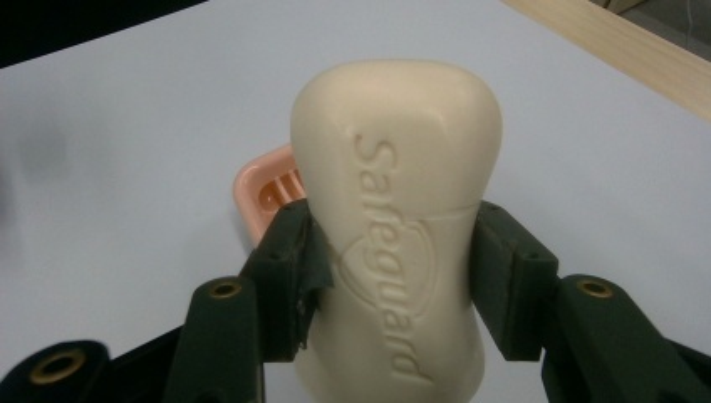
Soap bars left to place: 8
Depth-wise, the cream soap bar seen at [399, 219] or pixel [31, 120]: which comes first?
cream soap bar seen at [399, 219]
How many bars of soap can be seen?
Just one
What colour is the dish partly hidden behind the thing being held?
Pink
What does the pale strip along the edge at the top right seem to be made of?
It seems to be made of light wood.
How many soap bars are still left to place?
8 soap bars
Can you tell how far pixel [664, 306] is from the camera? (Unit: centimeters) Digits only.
17.8
